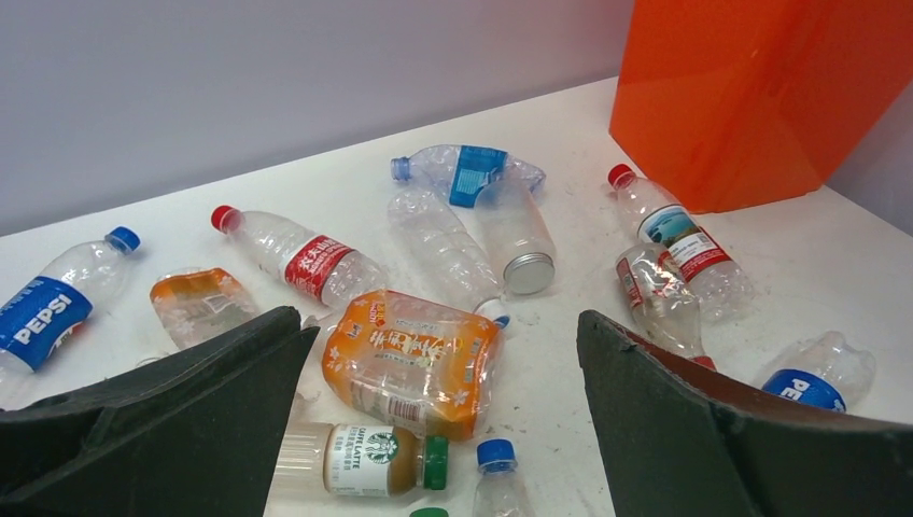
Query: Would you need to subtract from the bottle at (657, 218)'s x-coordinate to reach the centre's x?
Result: yes
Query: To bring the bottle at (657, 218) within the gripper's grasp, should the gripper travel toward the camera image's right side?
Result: yes
